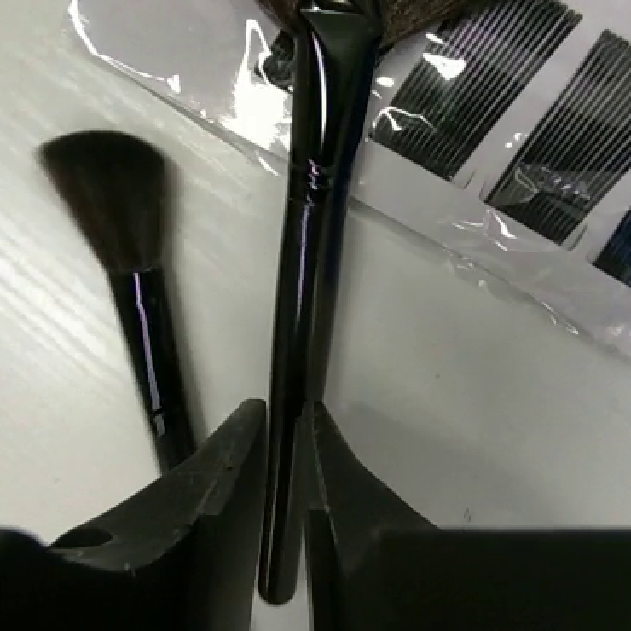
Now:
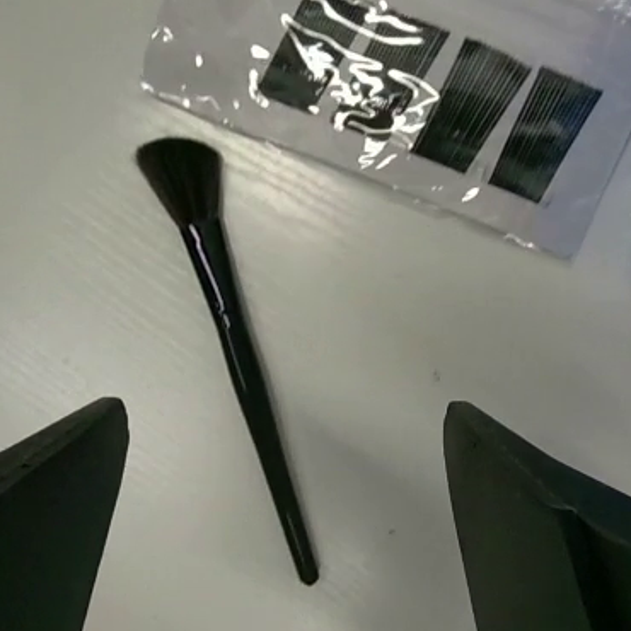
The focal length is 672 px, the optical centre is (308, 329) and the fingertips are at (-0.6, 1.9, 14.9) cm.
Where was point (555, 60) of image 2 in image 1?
out of view
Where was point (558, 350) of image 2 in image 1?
out of view
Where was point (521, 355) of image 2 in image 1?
[590, 500]
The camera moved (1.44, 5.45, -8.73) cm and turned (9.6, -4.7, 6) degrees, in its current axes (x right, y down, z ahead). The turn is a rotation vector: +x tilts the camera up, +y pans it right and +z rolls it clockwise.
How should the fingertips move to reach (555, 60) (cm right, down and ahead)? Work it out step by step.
Match in image 1: out of view, so can't triangulate
Depth by eye ≈ 23.1 cm
Right of the camera = (x - centre x) · depth / focal length = (555 - 308) · 23.1 / 672 = 8.5 cm
Down from the camera = (y - centre y) · depth / focal length = (60 - 329) · 23.1 / 672 = -9.2 cm
Offset = (right, down, depth) - fingertips = (8.5, -9.2, 23.1) - (-0.6, 1.9, 14.9) = (9.1, -11.1, 8.2) cm
Between the fingers? no
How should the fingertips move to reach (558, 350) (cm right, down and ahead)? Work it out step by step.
Match in image 1: out of view, so can't triangulate
Depth by eye ≈ 24.2 cm
Right of the camera = (x - centre x) · depth / focal length = (558 - 308) · 24.2 / 672 = 9.0 cm
Down from the camera = (y - centre y) · depth / focal length = (350 - 329) · 24.2 / 672 = 0.8 cm
Offset = (right, down, depth) - fingertips = (9.0, 0.8, 24.2) - (-0.6, 1.9, 14.9) = (9.6, -1.1, 9.3) cm
Between the fingers? no
